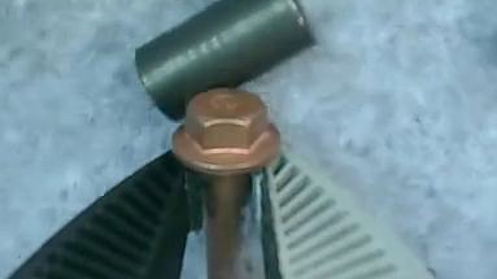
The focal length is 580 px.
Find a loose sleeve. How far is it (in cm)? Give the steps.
Position in the image: (222, 44)
Edge pixels: (145, 90), (298, 3)
Apparent size = sqrt((298 - 145)^2 + (90 - 3)^2) = 176 px
Physical size ≈ 3.5 cm
Depth = focal length * physical size / apparent size = 580 * 3.5 / 176 = 11.5 cm
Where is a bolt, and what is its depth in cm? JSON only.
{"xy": [226, 247], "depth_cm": 11.9}
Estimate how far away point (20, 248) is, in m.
0.143
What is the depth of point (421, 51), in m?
0.128
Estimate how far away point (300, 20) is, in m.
0.113
